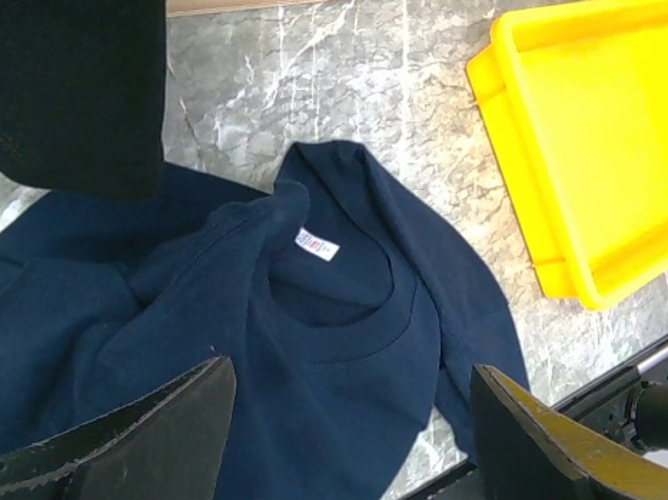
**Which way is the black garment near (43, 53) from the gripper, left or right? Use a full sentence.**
The side of the gripper that the black garment near (43, 53) is on is the left.

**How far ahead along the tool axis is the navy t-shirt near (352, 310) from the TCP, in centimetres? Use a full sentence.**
In the gripper's forward direction, the gap from the tips to the navy t-shirt near (352, 310) measures 13.3 cm.

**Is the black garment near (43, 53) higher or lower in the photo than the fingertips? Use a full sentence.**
In the photo, the black garment near (43, 53) appears higher than the fingertips.

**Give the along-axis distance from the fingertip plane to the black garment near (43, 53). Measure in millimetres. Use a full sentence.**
For the fingertips to be even with the black garment near (43, 53), the arm must advance 65 mm.

